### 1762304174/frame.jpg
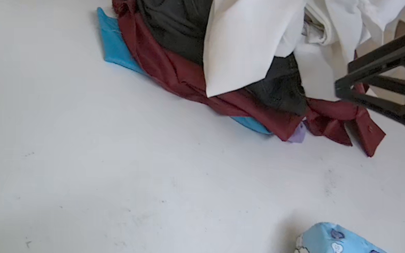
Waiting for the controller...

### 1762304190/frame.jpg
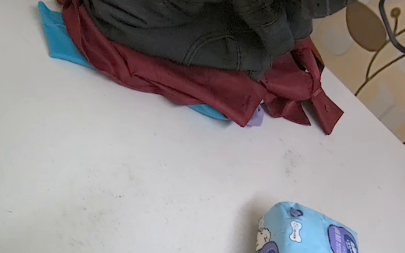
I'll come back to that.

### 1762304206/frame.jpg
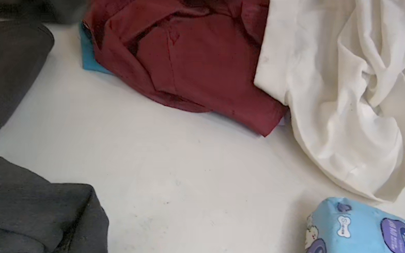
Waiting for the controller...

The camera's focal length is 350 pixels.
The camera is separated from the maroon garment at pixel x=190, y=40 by 0.527 m.
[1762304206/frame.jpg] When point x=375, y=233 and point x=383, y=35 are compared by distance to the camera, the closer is point x=375, y=233.
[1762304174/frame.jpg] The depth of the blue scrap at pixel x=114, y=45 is 0.475 m.
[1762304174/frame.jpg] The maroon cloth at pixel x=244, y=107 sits 0.484 m from the camera.
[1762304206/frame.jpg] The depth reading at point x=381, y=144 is 0.441 m.
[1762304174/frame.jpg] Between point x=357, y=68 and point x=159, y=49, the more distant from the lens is point x=159, y=49.
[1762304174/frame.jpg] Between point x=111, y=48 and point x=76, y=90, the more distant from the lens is point x=111, y=48.
